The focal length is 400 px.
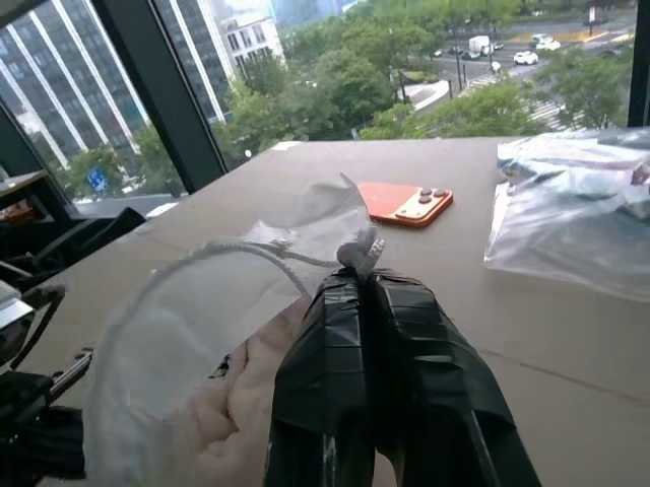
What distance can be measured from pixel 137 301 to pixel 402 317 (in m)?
0.112

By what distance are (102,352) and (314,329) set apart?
111 millimetres

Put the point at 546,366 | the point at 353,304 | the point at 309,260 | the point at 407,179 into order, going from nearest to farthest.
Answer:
the point at 353,304 → the point at 309,260 → the point at 546,366 → the point at 407,179

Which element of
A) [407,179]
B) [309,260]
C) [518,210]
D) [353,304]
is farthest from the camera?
[407,179]

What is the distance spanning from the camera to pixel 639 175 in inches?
12.20

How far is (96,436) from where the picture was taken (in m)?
0.143

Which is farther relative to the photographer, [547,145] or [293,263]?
[547,145]

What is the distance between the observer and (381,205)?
1.560 feet

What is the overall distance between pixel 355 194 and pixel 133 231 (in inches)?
26.97

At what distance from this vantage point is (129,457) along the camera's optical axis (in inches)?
5.70

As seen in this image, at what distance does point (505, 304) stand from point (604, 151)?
0.620 feet

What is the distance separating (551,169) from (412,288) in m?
0.358

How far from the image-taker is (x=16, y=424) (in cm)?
21.4

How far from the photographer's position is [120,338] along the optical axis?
0.146 metres

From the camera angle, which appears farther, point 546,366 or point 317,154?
point 317,154

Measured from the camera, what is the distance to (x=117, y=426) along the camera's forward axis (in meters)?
0.144

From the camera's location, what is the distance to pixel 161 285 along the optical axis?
147 mm

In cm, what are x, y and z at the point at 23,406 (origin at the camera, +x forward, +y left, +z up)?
(22.0, 16.3, -9.0)

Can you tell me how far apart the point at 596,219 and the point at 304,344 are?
0.320 m

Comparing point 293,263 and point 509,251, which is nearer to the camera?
point 293,263

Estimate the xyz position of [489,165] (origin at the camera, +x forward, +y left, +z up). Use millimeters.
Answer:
(490, -210, 96)

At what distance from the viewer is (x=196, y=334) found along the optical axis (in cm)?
14.8

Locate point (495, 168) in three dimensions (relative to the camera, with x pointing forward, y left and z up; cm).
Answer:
(47.9, -21.3, 9.0)
